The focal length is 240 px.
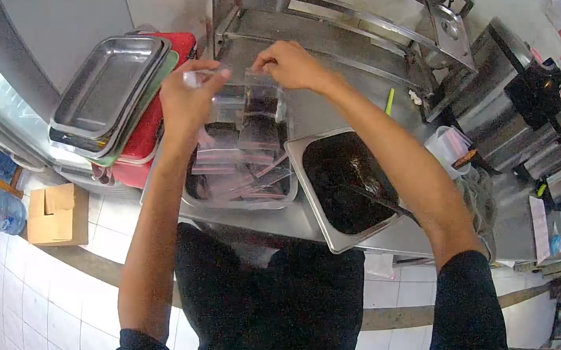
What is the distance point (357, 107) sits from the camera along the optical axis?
0.286 meters

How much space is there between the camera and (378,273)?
96.5 centimetres

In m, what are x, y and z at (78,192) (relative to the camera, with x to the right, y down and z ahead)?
(-1.125, 0.084, 1.004)

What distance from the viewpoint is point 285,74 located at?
320 millimetres

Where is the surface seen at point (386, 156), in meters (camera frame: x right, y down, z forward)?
(0.131, -0.023, 0.280)

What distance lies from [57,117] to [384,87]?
0.825 metres

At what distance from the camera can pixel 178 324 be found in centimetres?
97.0

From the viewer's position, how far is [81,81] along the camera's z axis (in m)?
0.364

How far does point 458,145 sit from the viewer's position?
461mm

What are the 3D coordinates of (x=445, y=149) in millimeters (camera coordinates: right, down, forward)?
(391, -63, 474)

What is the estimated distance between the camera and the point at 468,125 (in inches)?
20.64

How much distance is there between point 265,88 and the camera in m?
0.427

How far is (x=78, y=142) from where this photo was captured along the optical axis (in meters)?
0.353
